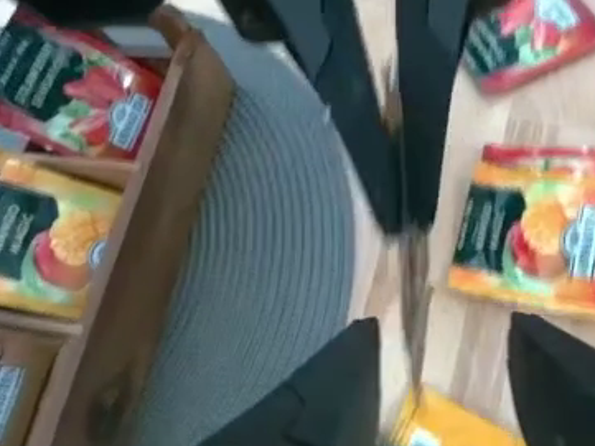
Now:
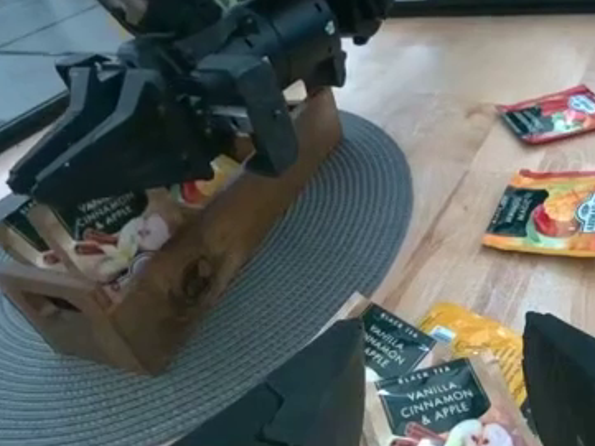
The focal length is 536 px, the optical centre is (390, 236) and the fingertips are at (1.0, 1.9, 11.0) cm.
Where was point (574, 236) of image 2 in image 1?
[562, 280]
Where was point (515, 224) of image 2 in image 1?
[487, 253]
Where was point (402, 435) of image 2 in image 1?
out of view
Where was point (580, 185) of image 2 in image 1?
[565, 186]
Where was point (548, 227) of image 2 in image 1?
[529, 262]
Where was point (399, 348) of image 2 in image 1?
out of view
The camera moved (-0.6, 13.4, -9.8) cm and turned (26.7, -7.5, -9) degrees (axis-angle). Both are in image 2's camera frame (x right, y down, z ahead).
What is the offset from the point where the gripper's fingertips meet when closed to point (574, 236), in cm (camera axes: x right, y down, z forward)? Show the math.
In image 1: (562, 280)
Lens distortion: small
Corrected for the turn = (562, 280) rotated by (-26.7, 7.5, 9) degrees = (651, 617)
Disparity in y = 617 - 236 = 381 px
Pixels from centre = 617 - 236 = 381 px
Depth = (focal length * move down - pixels from centre * move ahead) / disparity = (536 * 13.4 - 381 * (-9.8)) / 381 = (7182.4 - (-3733.8)) / 381 = 10916.2 / 381 = 28.7 cm
Right of the camera = (x - centre x) * depth / focal length = (574 - 390) * 28.7 / 536 = 9.9 cm
Down from the camera = (y - centre y) * depth / focal length = (236 - 236) * 28.7 / 536 = 0.0 cm
Offset = (right, down, depth) - fingertips = (9.9, 0.0, 28.7) - (1.0, 1.9, 11.0) = (8.9, -1.9, 17.7) cm
Would the fingertips close on that exact spot? no
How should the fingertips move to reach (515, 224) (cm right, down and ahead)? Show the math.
In image 1: (487, 253)
Lens distortion: small
Corrected for the turn = (487, 253) rotated by (-26.7, 7.5, 9) degrees = (556, 558)
Disparity in y = 558 - 224 = 334 px
Pixels from centre = 558 - 236 = 322 px
Depth = (focal length * move down - pixels from centre * move ahead) / disparity = (536 * 13.4 - 322 * (-9.8)) / 334 = (7182.4 - (-3155.6)) / 334 = 10338 / 334 = 31.0 cm
Right of the camera = (x - centre x) * depth / focal length = (515 - 390) * 31.0 / 536 = 7.2 cm
Down from the camera = (y - centre y) * depth / focal length = (224 - 236) * 31.0 / 536 = -0.7 cm
Offset = (right, down, depth) - fingertips = (7.2, -0.7, 31.0) - (1.0, 1.9, 11.0) = (6.2, -2.6, 20.0) cm
Would the fingertips close on that exact spot? no
